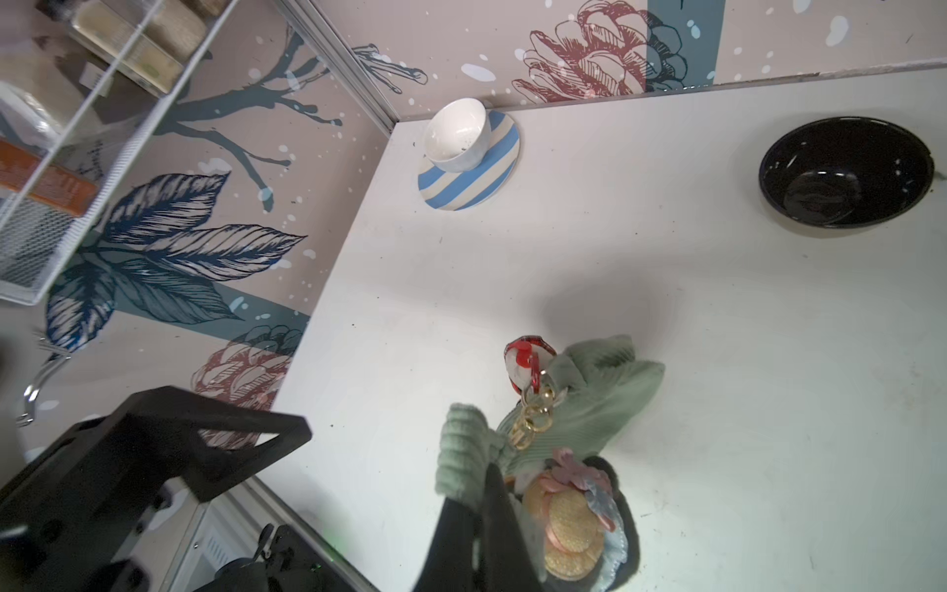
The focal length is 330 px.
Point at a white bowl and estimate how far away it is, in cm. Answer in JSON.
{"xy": [457, 134], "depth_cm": 57.8}
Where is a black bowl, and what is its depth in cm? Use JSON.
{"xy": [844, 171], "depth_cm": 32.5}
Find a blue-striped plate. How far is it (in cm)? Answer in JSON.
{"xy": [487, 178], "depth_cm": 56.0}
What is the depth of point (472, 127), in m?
0.561
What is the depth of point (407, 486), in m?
0.445
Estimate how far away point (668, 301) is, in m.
0.383
